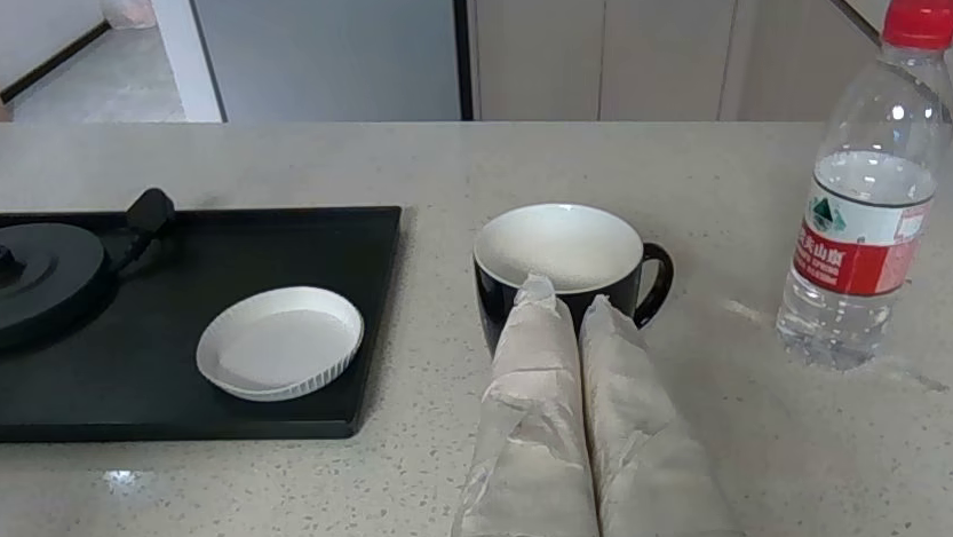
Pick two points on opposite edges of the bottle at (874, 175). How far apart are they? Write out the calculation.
True span ≈ 5.7 cm
Opposite edges: (817, 158), (932, 194)
Span in the image = sqrt((932 - 817)^2 + (194 - 158)^2) = 121 px
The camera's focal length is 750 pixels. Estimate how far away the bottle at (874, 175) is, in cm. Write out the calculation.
Distance from the camera = focal length * true span / span in the image = 750 * 5.7 / 121 = 35.3 cm
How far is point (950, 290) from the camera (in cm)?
50.5
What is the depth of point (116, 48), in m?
3.57
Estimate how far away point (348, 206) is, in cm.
60.0
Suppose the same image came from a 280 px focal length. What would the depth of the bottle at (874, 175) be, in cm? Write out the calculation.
Distance from the camera = focal length * true span / span in the image = 280 * 5.7 / 121 = 13.2 cm
